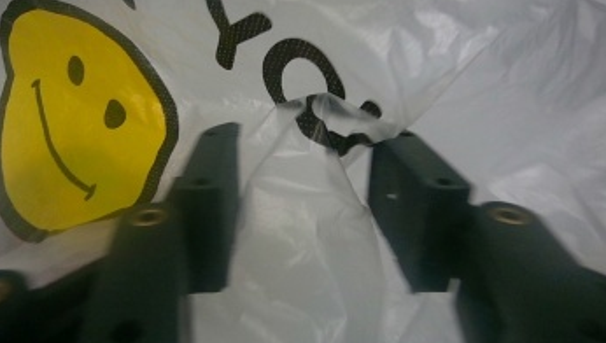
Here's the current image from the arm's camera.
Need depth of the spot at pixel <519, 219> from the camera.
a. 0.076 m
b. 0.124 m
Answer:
a. 0.076 m
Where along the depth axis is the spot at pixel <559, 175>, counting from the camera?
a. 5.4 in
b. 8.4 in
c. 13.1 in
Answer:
b. 8.4 in
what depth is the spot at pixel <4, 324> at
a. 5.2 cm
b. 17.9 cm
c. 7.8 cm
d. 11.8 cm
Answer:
a. 5.2 cm
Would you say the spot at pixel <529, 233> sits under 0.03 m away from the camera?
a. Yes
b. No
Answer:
b. No
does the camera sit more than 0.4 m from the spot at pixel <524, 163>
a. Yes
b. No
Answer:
b. No
